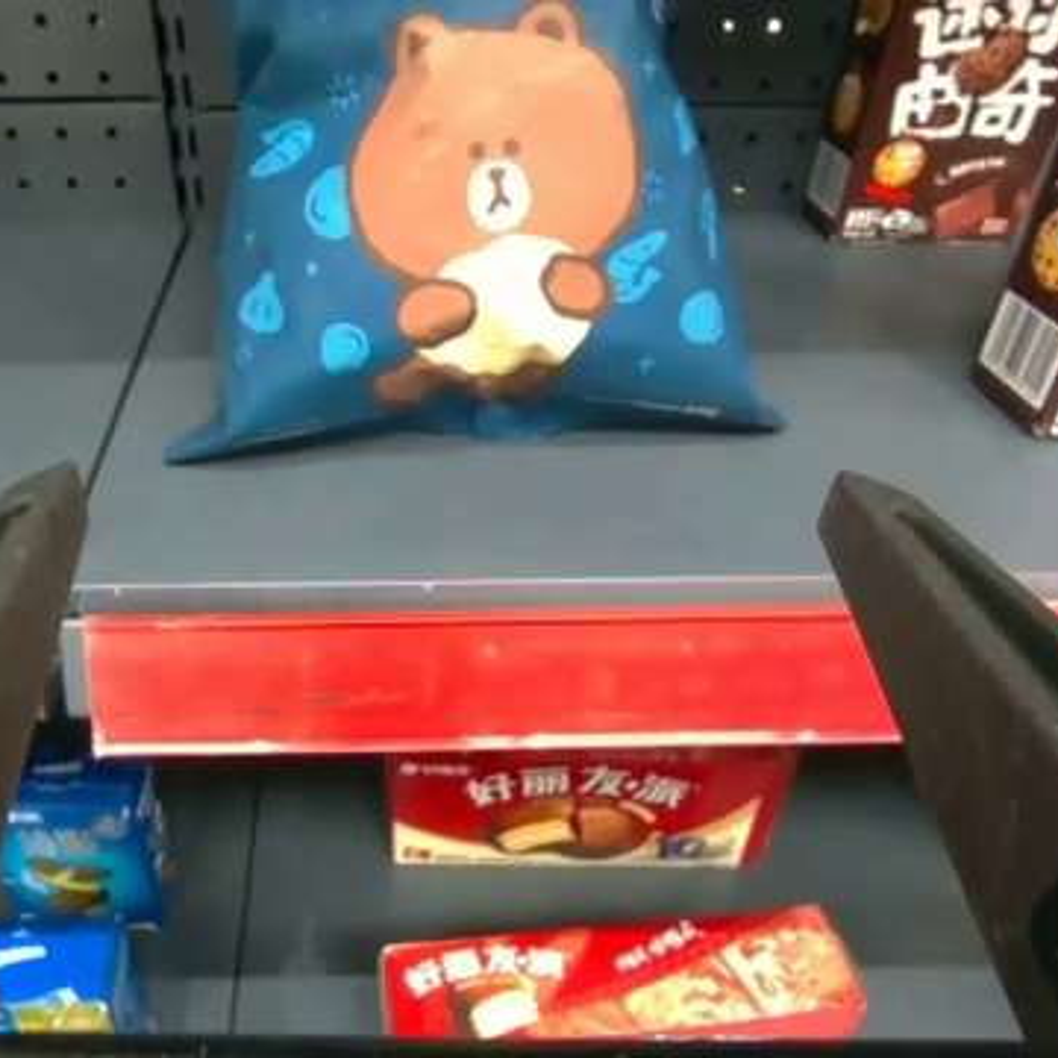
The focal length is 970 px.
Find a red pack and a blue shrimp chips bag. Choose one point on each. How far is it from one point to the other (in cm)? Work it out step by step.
Red pack: pixel (745, 974), depth ≈ 48.6 cm
Blue shrimp chips bag: pixel (477, 289), depth ≈ 27.2 cm
Gap in the image plane ≈ 33.0 cm
Depth gap = 48.6 - 27.2 = 21.4 cm
Distance = √(gap in the image plane² + depth gap²) = √(33.0² + 21.4²) = 39.3 cm
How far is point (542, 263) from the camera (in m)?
0.273
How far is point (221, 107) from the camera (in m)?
0.452
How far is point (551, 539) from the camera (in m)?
0.288
